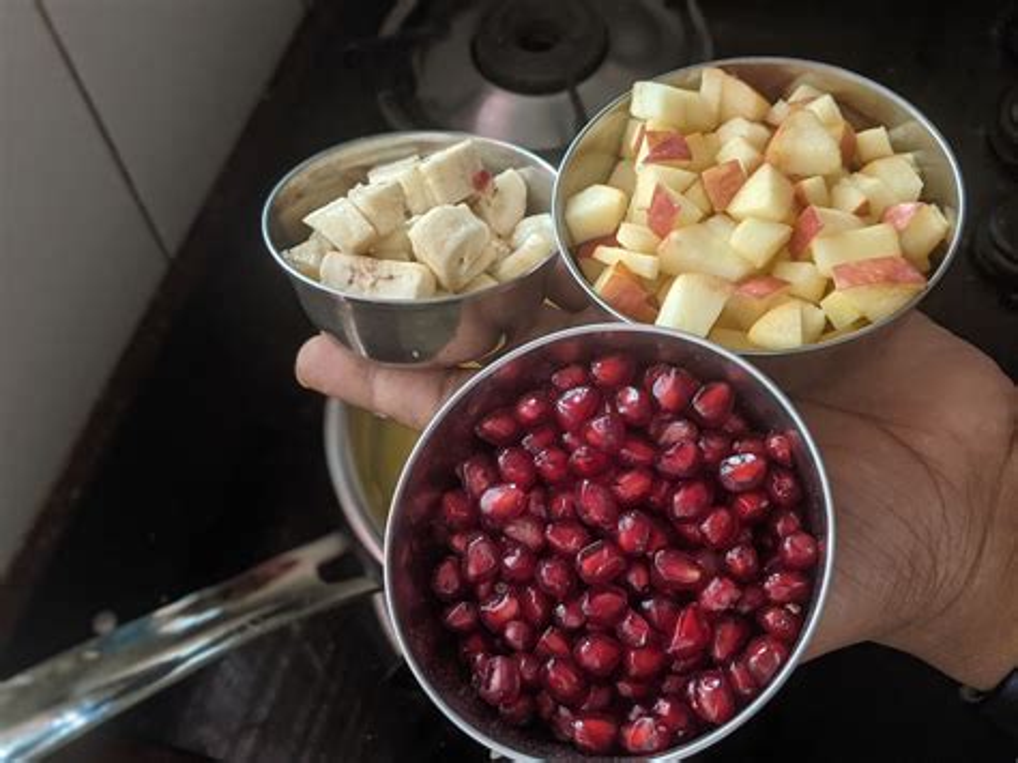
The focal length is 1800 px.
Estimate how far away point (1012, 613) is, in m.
0.451
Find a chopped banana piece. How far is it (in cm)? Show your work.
Position in the image: (376, 276)
Opposite edges: (323, 269), (434, 284)
Span in pixels = √((434 − 323)² + (284 − 269)²) = 112 px
Physical span ≈ 2.8 cm
Depth = focal length × physical span ÷ span in pixels = 1800 × 2.8 ÷ 112 = 45.0 cm
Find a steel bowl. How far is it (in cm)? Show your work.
Position in the image: (772, 87)
Opposite edges: (565, 160), (956, 160)
Span in pixels = 956 − 565 = 391 px
Physical span ≈ 10.0 cm
Depth = focal length × physical span ÷ span in pixels = 1800 × 10.0 ÷ 391 = 46.0 cm
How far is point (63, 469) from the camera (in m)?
0.513
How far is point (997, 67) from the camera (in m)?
0.551
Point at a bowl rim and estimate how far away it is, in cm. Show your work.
Position in the image: (772, 61)
Opposite edges: (553, 190), (965, 198)
Span in pixels = √((965 − 553)² + (198 − 190)²) = 412 px
Physical span ≈ 10.2 cm
Depth = focal length × physical span ÷ span in pixels = 1800 × 10.2 ÷ 412 = 44.6 cm
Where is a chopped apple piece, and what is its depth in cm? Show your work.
Position in the image: (855, 246)
Opposite edges: (815, 256), (896, 237)
Span in pixels = √((896 − 815)² + (256 − 237)²) = 83 px
Physical span ≈ 2.0 cm
Depth = focal length × physical span ÷ span in pixels = 1800 × 2.0 ÷ 83 = 43.4 cm
